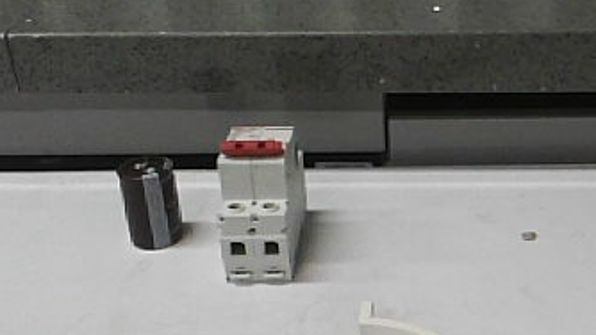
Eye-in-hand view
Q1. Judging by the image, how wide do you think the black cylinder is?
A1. 28 millimeters.

